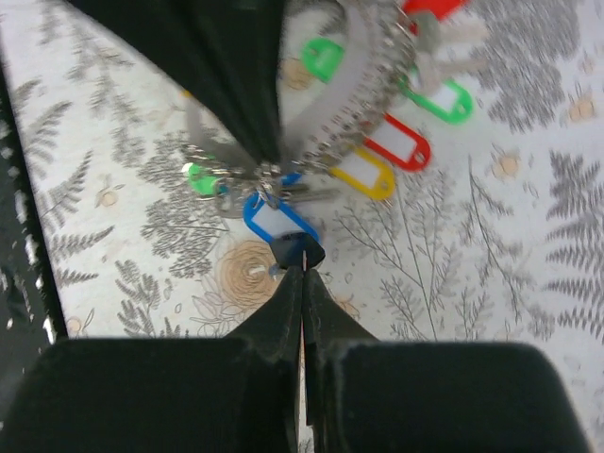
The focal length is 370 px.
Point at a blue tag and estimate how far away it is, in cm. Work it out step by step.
Location: (269, 222)
Edges: (265, 241), (292, 210)
Span in pixels = √((292 − 265)² + (241 − 210)²) = 41 px
Physical span ≈ 2.2 cm
Depth = focal length × physical span ÷ span in pixels = 370 × 2.2 ÷ 41 = 19.9 cm
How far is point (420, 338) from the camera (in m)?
0.217
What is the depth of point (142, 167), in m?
0.203
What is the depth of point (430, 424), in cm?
3.0
